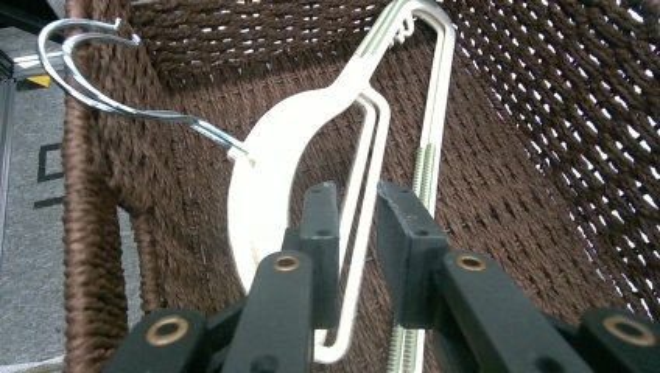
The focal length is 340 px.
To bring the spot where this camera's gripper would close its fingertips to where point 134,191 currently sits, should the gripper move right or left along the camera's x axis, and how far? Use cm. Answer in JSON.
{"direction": "left", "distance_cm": 9.9}

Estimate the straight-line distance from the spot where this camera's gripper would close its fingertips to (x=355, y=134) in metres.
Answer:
0.16

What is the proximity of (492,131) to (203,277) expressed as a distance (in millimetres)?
235

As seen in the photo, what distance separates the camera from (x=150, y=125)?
8.41 inches

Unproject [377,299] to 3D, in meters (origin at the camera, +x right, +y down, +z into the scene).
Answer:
(0.029, 0.070, 0.209)

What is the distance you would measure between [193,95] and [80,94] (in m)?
0.13

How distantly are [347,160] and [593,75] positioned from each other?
6.27 inches

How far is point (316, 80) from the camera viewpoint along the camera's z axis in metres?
0.28

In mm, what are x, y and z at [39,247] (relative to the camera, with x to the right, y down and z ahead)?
(-762, 161, 878)

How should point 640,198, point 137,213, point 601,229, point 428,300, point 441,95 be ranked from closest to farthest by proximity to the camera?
point 428,300 < point 137,213 < point 640,198 < point 601,229 < point 441,95

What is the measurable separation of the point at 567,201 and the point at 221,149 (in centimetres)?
25.2

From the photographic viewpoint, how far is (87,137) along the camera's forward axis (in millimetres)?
131

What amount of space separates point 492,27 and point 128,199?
27.0 centimetres

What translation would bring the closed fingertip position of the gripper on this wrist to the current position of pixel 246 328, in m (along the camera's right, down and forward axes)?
(-0.023, 0.016, -0.059)

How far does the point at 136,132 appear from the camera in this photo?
181 mm

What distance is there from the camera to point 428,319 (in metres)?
0.08

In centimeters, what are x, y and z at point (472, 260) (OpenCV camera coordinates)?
(3.0, 1.6, 7.2)

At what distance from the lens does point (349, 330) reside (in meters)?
0.20

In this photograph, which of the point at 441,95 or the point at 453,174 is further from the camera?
the point at 441,95

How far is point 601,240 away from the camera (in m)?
0.22

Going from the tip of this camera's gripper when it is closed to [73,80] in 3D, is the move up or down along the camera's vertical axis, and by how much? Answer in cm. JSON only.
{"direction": "up", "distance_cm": 5.2}

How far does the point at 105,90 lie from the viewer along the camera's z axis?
162 mm

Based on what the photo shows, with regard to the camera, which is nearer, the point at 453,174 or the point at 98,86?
the point at 98,86

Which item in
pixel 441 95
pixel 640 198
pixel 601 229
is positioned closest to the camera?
pixel 640 198

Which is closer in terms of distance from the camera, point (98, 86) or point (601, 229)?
point (98, 86)

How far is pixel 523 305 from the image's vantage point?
5.9cm

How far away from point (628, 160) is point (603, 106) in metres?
0.03
